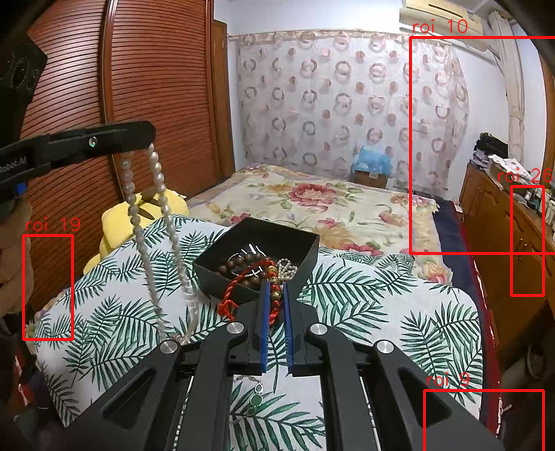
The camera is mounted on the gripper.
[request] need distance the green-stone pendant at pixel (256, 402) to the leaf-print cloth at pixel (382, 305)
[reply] 7.8 inches
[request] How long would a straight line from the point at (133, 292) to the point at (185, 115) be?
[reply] 42.4 inches
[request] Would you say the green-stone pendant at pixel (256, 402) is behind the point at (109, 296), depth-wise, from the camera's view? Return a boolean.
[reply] False
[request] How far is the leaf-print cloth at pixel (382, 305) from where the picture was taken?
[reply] 9.9 inches
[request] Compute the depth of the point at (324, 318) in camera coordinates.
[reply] 9.7 inches
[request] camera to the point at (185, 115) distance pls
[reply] 39.0 inches
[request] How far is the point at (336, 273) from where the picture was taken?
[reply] 12.1 inches
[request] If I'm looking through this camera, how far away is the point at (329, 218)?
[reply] 38.8 inches
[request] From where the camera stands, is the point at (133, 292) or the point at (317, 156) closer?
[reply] The point at (133, 292)
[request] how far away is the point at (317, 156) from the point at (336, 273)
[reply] 75.4 inches
